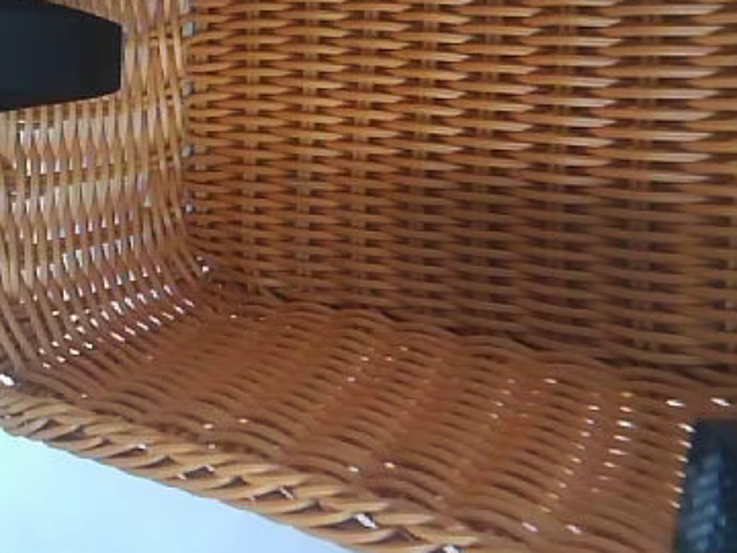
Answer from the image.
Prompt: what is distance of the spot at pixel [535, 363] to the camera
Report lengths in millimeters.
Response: 295 millimeters

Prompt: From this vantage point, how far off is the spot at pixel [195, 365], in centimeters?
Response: 31.7 centimeters

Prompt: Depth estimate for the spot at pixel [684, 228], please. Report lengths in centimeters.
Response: 27.3 centimeters

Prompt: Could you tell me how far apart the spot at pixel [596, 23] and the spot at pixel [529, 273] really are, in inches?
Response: 2.8 inches

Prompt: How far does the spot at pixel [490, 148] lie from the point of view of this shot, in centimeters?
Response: 29.8 centimeters

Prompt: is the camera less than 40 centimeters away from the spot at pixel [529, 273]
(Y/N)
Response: Y

